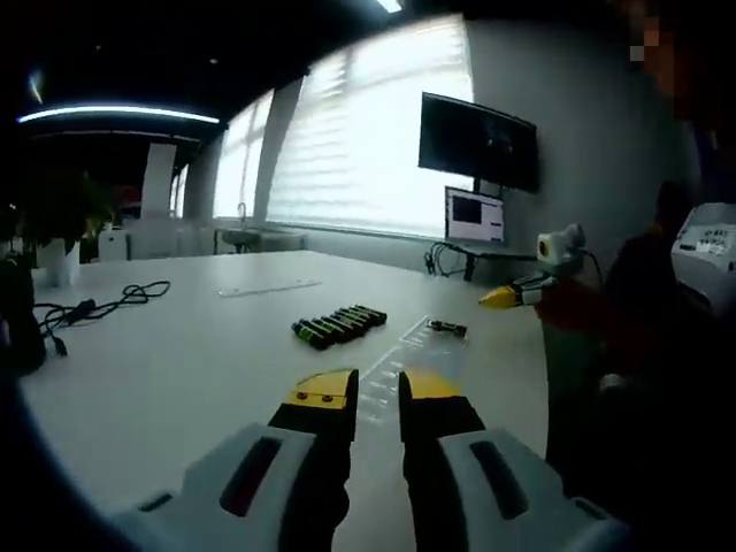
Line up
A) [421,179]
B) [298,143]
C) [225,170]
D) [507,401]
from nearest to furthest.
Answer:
1. [507,401]
2. [421,179]
3. [298,143]
4. [225,170]

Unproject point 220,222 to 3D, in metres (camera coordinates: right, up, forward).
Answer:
(-2.375, 0.756, 3.104)

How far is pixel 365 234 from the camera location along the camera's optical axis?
172.6 centimetres

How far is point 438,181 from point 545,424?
1437 millimetres

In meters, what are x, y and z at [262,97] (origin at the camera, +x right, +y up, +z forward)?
(-1.640, 2.548, 2.553)

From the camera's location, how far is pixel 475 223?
1.03 meters

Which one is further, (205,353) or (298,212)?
(298,212)

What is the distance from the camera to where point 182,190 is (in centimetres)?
376.9

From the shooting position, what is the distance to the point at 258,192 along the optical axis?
2524 millimetres

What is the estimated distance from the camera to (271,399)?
195 mm

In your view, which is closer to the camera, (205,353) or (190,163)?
(205,353)

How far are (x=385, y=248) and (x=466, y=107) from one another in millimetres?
1044

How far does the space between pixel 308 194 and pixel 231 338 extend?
1948 mm

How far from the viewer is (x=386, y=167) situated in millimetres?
1581

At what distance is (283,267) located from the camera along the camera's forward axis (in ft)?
2.98

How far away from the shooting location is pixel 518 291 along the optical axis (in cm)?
32.3

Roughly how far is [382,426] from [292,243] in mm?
2030
